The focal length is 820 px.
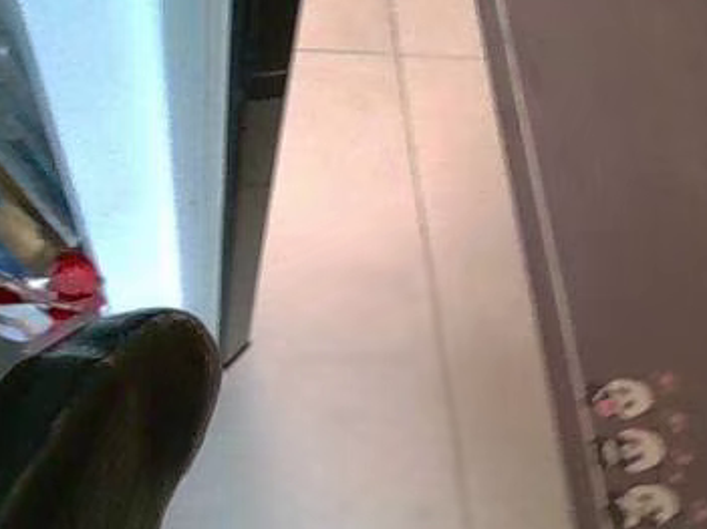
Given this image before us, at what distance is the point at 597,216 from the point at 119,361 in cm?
92.9

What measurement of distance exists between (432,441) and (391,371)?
8.2 centimetres

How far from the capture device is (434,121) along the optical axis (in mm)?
964

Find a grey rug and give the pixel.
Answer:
[657, 182]

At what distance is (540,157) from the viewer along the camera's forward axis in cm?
97.1

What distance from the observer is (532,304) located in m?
0.891

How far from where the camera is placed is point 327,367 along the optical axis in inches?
32.34

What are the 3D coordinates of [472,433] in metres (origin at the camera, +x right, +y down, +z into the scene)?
(0.120, 0.171, 0.813)

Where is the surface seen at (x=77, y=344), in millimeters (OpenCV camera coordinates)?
(-27, 8, 82)

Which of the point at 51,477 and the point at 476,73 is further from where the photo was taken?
the point at 476,73

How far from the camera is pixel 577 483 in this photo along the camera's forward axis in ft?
2.654

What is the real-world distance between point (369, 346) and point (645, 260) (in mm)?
352

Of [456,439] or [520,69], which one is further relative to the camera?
[520,69]

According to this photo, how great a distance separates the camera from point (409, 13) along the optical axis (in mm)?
1022

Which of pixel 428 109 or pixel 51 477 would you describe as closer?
pixel 51 477

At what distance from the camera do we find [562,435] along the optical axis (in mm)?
827

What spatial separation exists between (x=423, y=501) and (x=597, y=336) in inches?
10.83

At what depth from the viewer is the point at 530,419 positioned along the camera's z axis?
828mm
